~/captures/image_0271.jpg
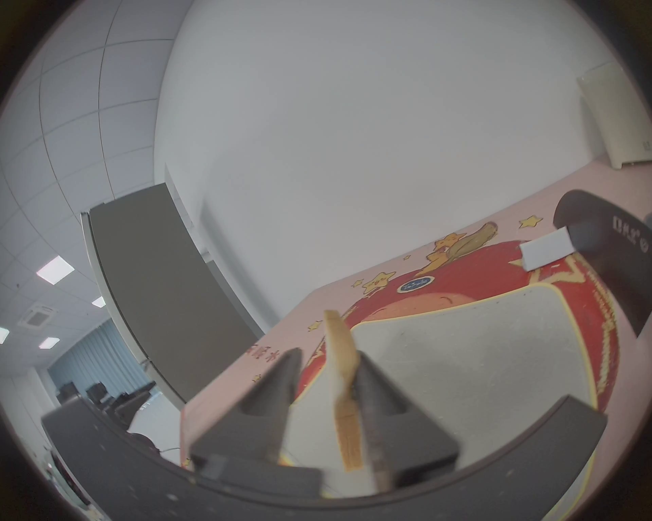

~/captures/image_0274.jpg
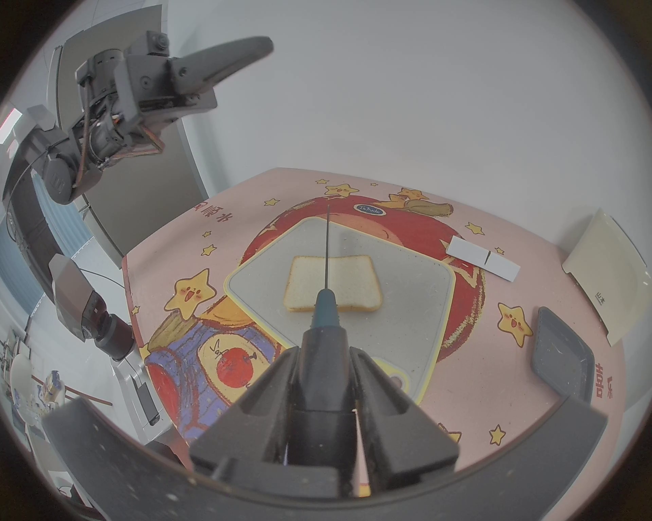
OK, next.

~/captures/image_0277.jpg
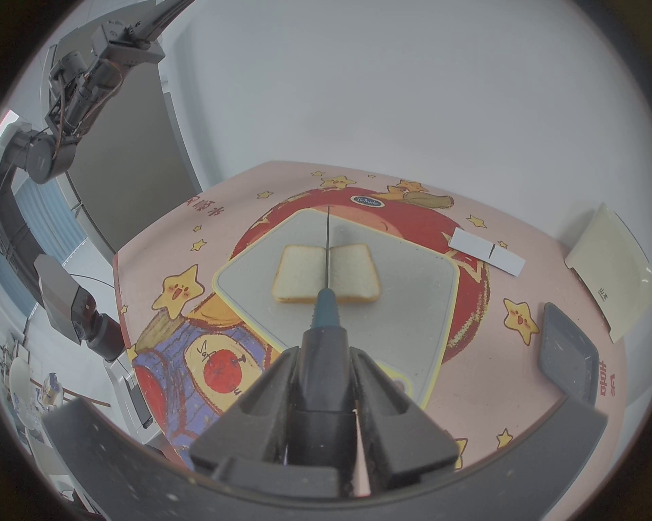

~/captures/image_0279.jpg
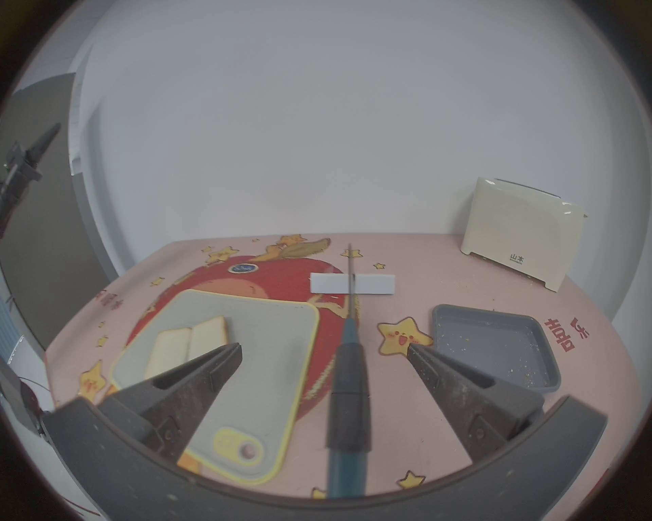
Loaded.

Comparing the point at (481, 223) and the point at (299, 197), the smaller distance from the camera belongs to the point at (481, 223).
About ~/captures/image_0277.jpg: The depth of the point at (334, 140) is 39.2 cm.
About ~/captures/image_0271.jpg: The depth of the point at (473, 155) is 23.2 cm.
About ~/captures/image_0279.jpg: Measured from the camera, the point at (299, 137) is 38.5 cm away.
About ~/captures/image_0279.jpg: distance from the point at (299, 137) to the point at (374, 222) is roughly 29.0 cm
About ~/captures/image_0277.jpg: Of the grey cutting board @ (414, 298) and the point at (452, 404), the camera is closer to the point at (452, 404).
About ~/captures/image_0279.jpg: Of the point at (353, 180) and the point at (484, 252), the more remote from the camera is the point at (353, 180).
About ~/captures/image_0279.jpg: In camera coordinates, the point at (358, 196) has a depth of 43.9 cm.
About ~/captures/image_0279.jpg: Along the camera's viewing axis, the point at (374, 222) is 44.3 cm out.
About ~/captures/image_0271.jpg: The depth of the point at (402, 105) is 25.7 cm.
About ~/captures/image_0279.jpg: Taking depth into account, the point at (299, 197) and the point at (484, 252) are 48.2 cm apart.
